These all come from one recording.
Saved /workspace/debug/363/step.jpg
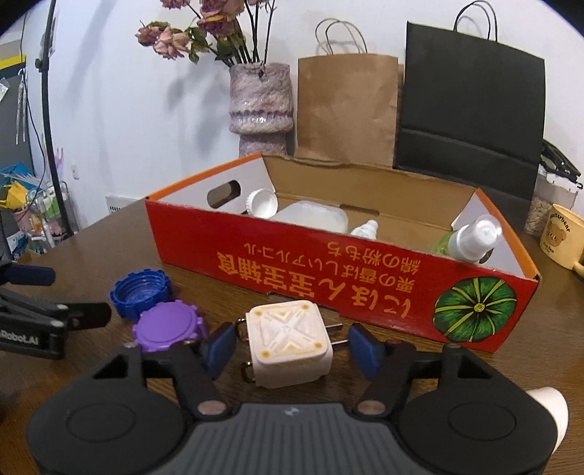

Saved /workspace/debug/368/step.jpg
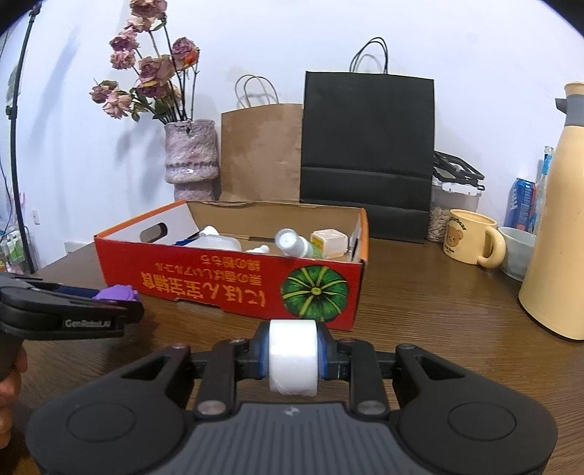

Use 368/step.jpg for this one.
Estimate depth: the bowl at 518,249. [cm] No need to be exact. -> 32 cm
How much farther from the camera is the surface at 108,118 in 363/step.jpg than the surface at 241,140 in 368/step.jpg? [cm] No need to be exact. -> 23 cm
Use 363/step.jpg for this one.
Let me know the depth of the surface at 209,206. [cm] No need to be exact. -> 30 cm
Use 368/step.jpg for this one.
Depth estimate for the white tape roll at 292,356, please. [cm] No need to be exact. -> 10 cm
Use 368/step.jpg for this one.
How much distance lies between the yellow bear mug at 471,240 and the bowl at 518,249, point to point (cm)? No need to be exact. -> 9 cm
